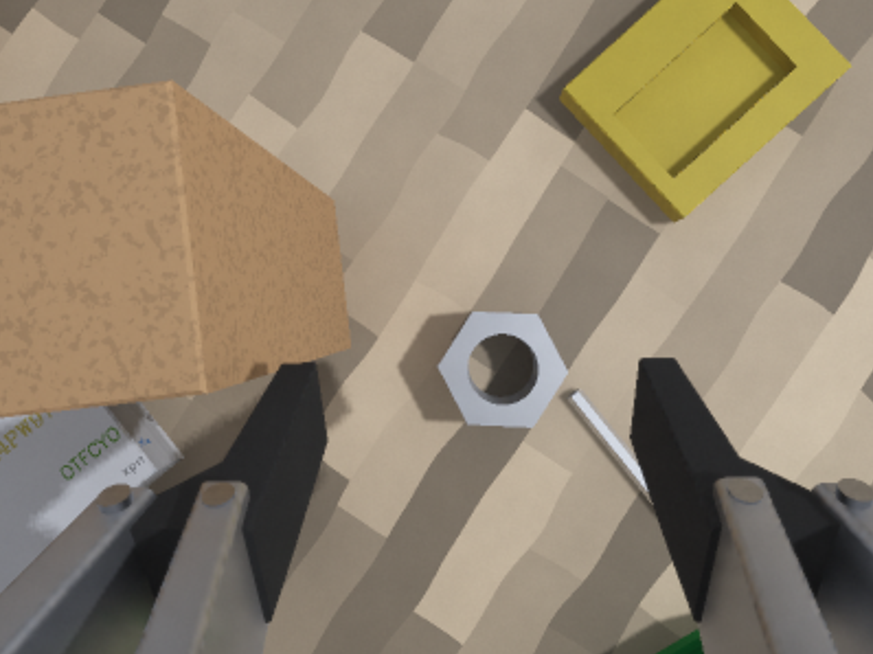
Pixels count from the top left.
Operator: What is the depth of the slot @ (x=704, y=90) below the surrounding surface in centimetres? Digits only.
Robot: 0.7
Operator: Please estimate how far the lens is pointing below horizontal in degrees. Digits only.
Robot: 86
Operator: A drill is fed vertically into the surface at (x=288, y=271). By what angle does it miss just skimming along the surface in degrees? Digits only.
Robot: 0
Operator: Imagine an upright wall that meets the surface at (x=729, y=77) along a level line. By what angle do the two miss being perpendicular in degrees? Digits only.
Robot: 0
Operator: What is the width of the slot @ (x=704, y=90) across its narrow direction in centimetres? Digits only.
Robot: 3.1
